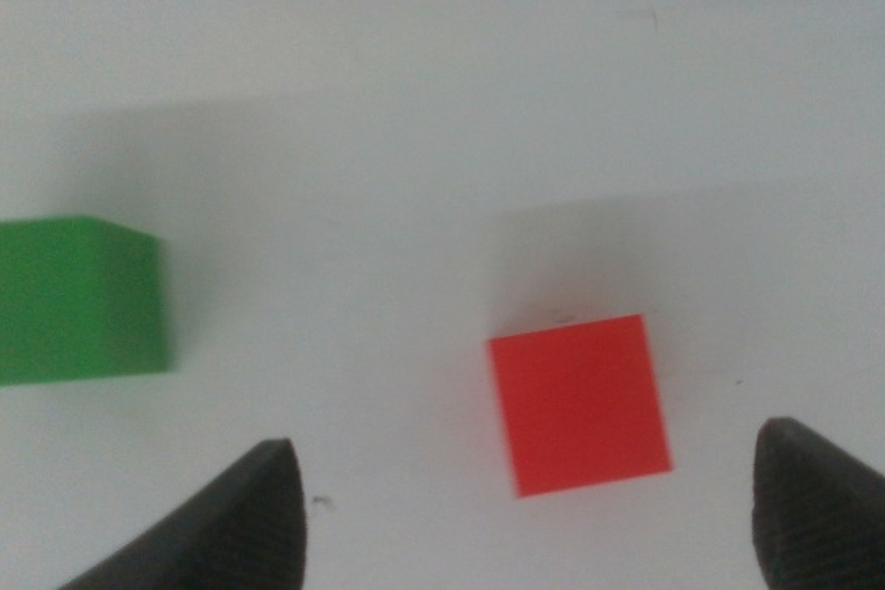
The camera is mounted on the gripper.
1. I need to know whether the red cube is less than 200 millimeters from the hand's fingertips. (Y/N)
Y.
